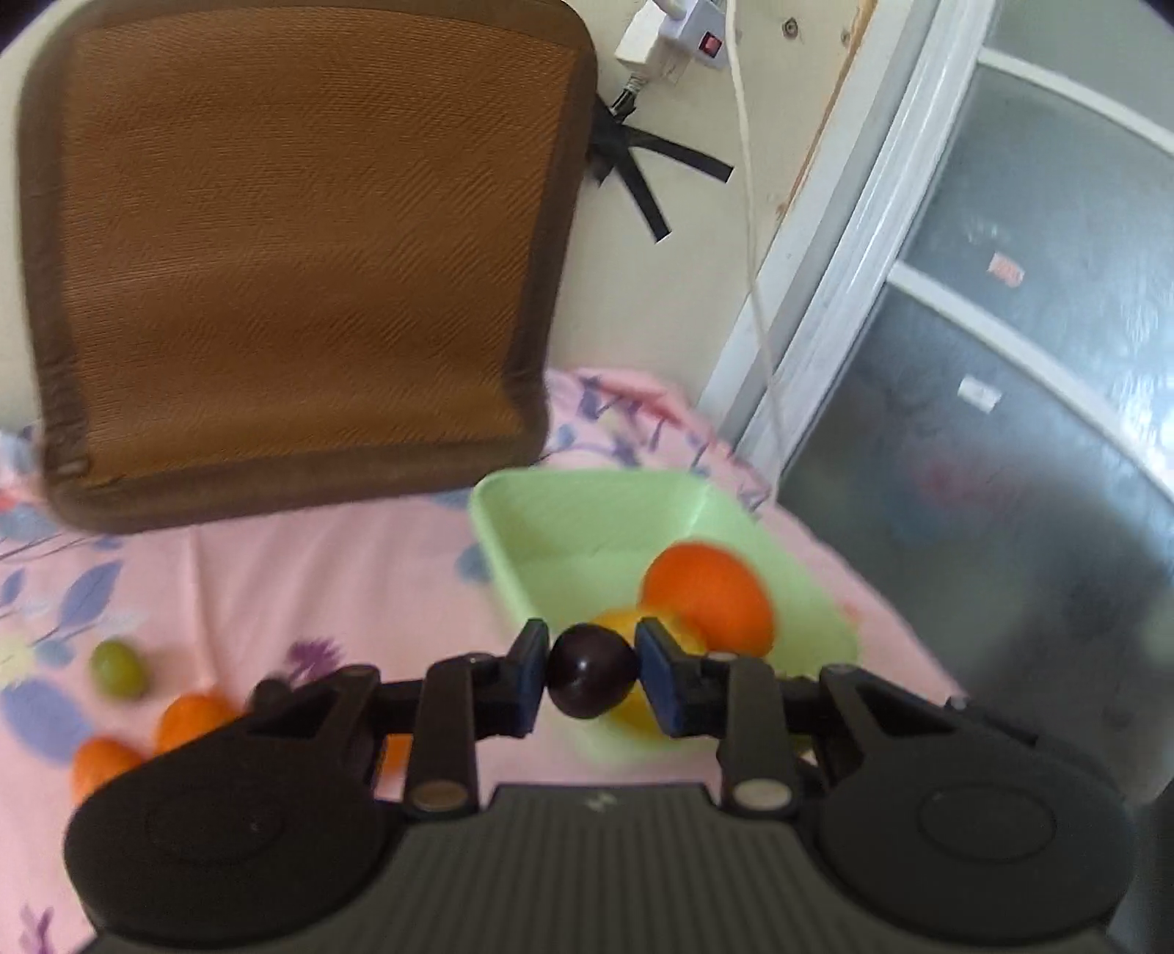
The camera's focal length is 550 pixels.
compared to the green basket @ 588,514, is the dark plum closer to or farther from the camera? closer
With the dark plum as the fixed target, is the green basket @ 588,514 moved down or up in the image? down
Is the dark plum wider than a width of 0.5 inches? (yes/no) Yes
